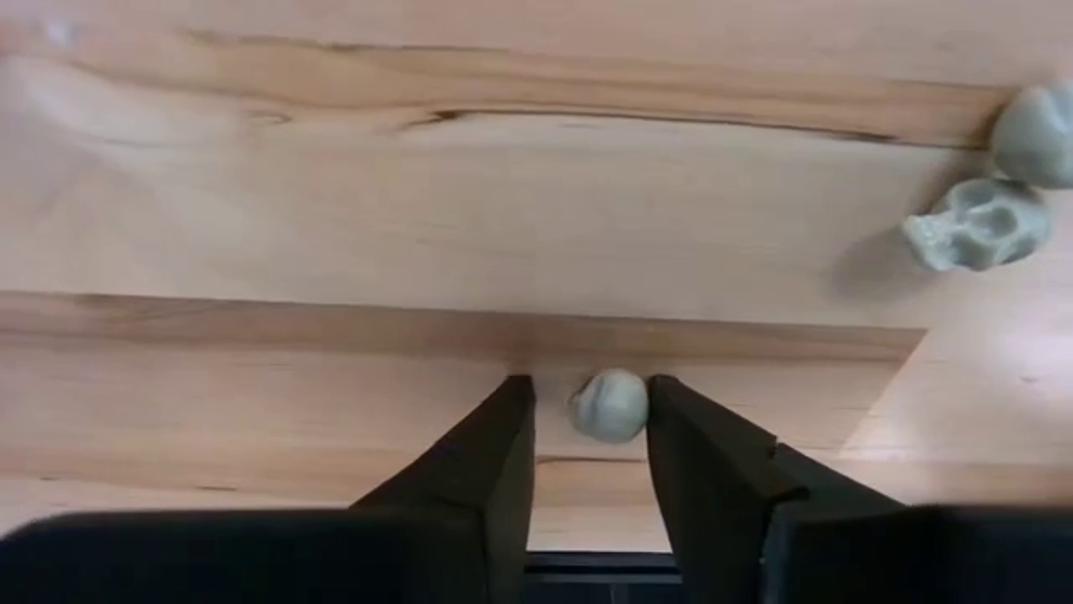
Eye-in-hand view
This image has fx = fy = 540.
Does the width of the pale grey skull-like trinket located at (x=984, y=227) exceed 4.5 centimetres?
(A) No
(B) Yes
A
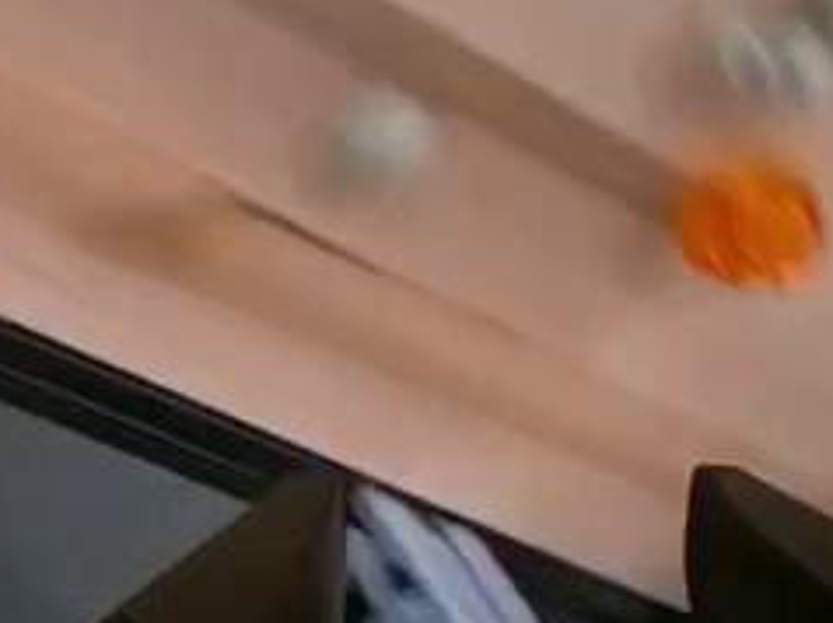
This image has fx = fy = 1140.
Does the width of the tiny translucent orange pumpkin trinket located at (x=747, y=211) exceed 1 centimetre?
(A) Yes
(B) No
A
